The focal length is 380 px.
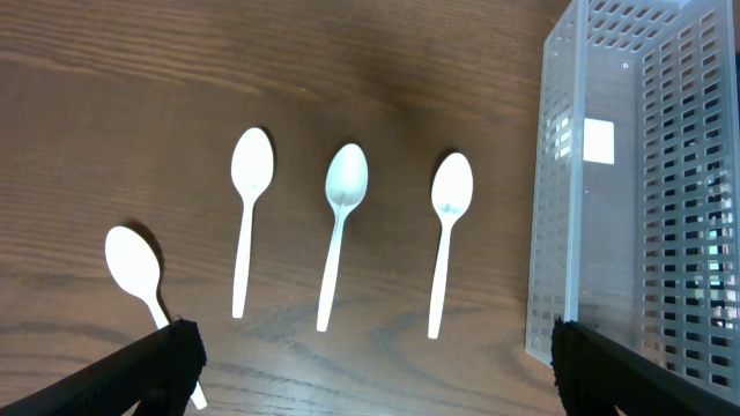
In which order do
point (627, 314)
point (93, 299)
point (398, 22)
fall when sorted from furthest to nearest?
point (398, 22) → point (627, 314) → point (93, 299)

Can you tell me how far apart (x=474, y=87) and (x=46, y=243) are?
0.42 meters

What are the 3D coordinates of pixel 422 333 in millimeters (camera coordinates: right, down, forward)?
(44, 111, 333)

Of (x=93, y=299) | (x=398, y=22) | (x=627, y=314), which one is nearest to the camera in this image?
(x=93, y=299)

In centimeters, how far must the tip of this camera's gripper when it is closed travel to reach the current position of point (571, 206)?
23.2

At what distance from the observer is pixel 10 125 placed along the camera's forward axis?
34.2 centimetres

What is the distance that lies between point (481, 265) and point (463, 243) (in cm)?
2.6

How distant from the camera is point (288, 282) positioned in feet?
1.09

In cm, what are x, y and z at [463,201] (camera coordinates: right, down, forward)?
(8.3, -0.6, 34.6)

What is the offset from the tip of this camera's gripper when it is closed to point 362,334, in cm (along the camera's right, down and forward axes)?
(-0.8, 7.7, 23.4)

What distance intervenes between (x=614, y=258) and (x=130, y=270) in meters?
0.44

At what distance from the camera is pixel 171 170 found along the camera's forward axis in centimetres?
34.4

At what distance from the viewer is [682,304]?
30.2 cm

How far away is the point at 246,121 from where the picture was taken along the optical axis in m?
0.36

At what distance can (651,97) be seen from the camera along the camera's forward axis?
366 millimetres

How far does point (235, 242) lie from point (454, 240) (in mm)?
200

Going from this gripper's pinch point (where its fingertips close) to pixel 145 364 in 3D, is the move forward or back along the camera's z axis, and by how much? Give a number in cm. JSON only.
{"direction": "back", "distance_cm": 2.2}

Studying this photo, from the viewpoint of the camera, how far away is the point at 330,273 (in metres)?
0.34

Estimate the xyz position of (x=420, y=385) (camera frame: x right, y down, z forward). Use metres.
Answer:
(0.041, 0.154, 0.325)

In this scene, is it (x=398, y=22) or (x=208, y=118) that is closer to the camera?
(x=208, y=118)

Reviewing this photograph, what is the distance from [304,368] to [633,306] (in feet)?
1.00

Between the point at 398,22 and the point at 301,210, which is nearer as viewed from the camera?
the point at 301,210

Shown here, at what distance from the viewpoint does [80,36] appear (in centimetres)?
36.2

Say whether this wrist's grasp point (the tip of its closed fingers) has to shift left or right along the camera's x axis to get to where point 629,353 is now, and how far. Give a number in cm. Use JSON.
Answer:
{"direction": "right", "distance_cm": 5.1}

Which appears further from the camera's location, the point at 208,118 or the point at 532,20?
the point at 532,20

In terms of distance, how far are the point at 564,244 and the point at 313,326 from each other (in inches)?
8.55

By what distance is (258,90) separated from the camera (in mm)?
363
